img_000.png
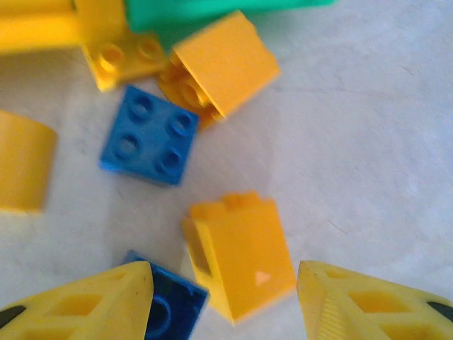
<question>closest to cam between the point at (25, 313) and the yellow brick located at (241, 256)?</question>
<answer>the point at (25, 313)</answer>
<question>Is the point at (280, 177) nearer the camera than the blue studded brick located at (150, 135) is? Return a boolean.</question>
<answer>false</answer>
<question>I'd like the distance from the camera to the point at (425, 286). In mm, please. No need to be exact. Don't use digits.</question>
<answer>one hundred ninety-seven millimetres</answer>
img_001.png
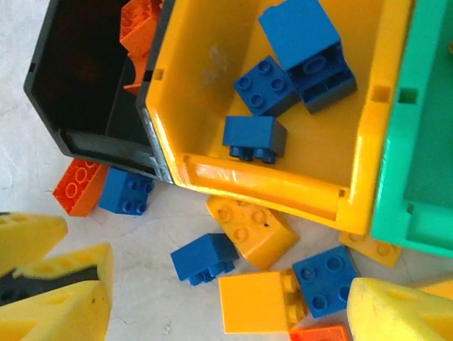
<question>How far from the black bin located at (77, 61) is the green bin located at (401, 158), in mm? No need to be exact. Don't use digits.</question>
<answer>two hundred forty-five millimetres</answer>
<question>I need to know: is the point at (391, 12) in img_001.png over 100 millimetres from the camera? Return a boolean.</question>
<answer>true</answer>
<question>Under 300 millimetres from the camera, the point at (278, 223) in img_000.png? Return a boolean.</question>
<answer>true</answer>
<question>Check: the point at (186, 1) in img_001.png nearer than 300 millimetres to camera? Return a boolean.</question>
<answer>true</answer>
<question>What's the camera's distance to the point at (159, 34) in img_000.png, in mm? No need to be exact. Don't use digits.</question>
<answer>one hundred thirty-four millimetres</answer>
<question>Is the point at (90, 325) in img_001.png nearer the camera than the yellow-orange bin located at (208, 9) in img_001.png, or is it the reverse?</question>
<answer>the point at (90, 325) in img_001.png</answer>
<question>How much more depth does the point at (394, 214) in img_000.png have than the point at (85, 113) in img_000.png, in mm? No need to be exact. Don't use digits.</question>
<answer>seventy-six millimetres</answer>
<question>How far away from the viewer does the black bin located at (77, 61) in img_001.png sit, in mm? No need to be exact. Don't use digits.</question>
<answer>two hundred seventy millimetres</answer>
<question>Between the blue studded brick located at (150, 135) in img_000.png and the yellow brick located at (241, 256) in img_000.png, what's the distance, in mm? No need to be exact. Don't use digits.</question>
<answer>fifty-seven millimetres</answer>
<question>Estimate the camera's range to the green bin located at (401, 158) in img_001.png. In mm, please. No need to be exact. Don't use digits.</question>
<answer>one hundred thirty-six millimetres</answer>
